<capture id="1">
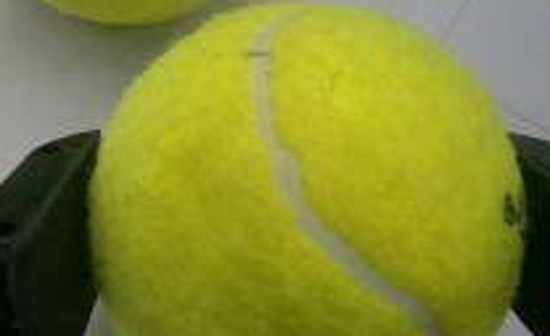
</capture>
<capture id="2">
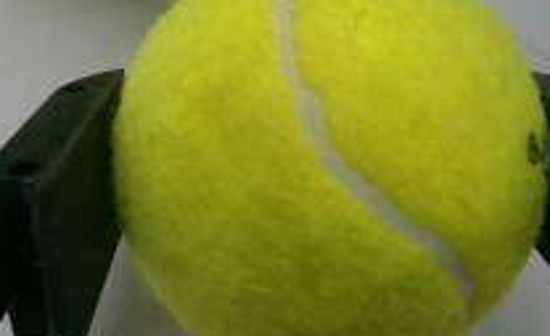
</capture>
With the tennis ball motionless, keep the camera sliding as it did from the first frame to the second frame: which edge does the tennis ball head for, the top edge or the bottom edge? the top edge
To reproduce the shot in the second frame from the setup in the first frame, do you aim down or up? down
